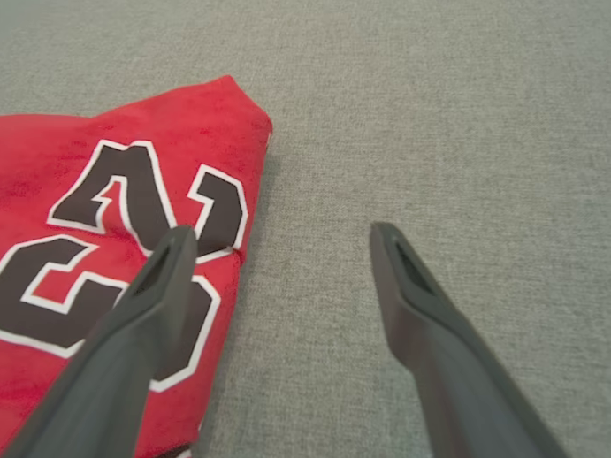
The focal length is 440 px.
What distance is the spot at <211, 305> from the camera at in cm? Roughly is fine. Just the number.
15
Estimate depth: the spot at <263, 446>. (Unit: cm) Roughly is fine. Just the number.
15
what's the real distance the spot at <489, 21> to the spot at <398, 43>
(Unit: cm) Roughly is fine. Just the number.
6
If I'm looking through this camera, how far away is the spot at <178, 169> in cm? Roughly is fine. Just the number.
17
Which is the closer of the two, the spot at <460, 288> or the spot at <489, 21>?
spot at <460, 288>
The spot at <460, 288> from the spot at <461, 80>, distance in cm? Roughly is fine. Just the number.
12
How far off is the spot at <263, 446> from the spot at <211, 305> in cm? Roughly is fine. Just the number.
5
